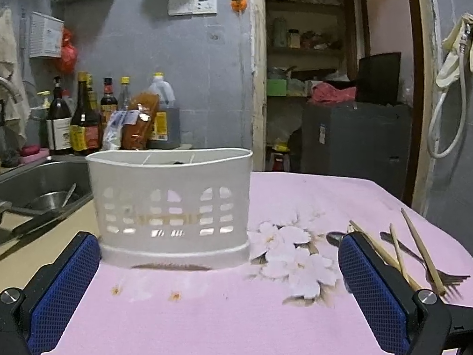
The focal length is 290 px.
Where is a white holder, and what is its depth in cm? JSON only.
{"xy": [170, 207], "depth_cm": 29.7}
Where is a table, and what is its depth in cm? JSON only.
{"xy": [215, 352], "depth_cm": 18.6}
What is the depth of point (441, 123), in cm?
88.0
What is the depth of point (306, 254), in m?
0.330
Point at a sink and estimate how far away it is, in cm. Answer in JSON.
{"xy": [46, 184], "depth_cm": 77.7}
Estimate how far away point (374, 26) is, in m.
1.689
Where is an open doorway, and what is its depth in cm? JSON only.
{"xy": [332, 25], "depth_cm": 206.9}
